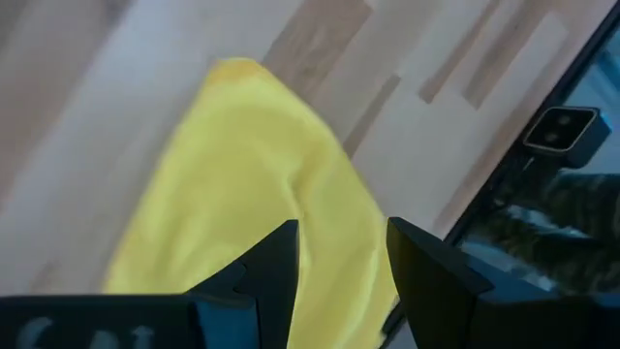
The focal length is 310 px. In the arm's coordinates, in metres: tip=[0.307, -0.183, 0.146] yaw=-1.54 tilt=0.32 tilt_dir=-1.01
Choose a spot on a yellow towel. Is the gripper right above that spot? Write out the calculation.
Yellow towel: at (255, 171)
Going straight down, the gripper lands at: (276, 170)
Offset right in the picture ≈ -0.017 m
Offset up in the picture ≈ 0.001 m
Picture right, in the arm's axes = (cos(yaw), sin(yaw)) = (cos(-1.54), sin(-1.54)) = (0.031, -1.000)
Picture up, in the arm's axes = (-sin(yaw), cos(yaw)) = (1.000, 0.031)
Move = offset right × picture right + offset up × picture up = -0.017 × (0.031, -1.000) + 0.001 × (1.000, 0.031) = (0.000, 0.017) m
Target = tip + move = (0.307, -0.183) + (0.000, 0.017) = (0.307, -0.166) m
Distance to move = √(0.000² + 0.017²) = 0.017 m
Lined up (within 0.02 m)? 0.017 < 0.02, so yes
